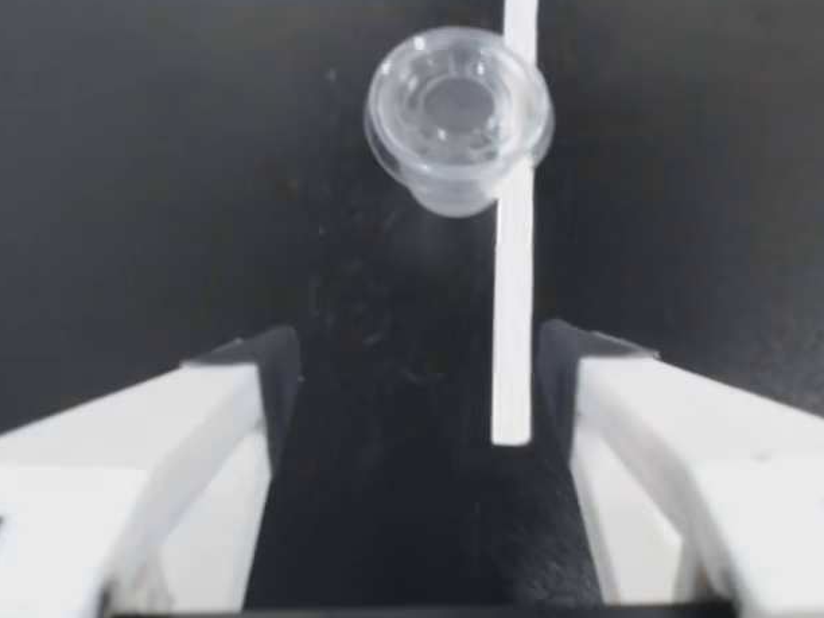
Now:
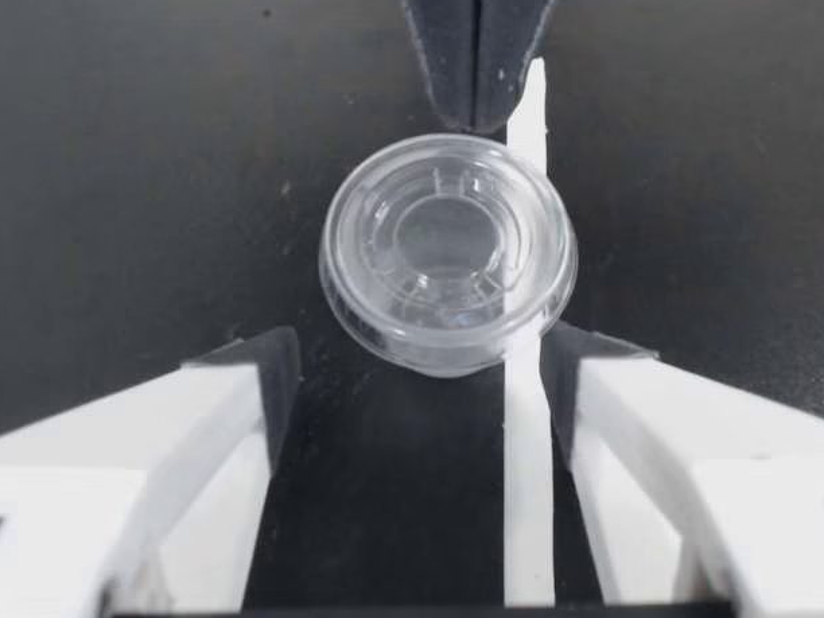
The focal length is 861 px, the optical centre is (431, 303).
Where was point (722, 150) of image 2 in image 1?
[672, 52]
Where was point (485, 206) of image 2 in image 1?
[486, 83]
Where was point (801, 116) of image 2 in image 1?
[736, 27]
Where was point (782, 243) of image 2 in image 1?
[713, 123]
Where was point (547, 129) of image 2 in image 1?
[536, 33]
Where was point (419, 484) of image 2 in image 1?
[433, 289]
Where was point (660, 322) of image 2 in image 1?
[616, 179]
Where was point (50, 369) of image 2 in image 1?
[156, 204]
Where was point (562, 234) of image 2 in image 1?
[542, 102]
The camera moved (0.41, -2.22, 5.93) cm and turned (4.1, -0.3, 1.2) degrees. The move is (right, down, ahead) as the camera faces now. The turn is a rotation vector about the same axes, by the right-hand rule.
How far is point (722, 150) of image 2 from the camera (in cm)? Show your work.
Same point in image 1: (672, 52)
Lens distortion: small
Corrected for the turn = (672, 52) rotated by (-4.1, 0.3, -1.2) degrees = (668, 112)
Parallax in x = 668 - 722 = -54 px
Pixels from centre = 668 - 431 = 237 px
Depth = (focal length · move right - pixels from centre · move ahead) / parallax = (861 · 0.41 - 237 · 5.93) / (-54) = (353.01 - 1405.41) / (-54) = -1052.4 / (-54) = 19.5 cm
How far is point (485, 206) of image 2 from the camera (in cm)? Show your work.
Same point in image 1: (486, 83)
Lens distortion: small
Corrected for the turn = (486, 83) rotated by (-4.1, 0.3, -1.2) degrees = (486, 146)
Parallax in y = 146 - 206 = -60 px
Pixels from centre = 146 - 303 = -157 px
Depth = (focal length · move down - pixels from centre · move ahead) / parallax = (861 · (-2.22) - (-157) · 5.93) / (-60) = (-1911.42 - (-931.01)) / (-60) = -980.41 / (-60) = 16.3 cm
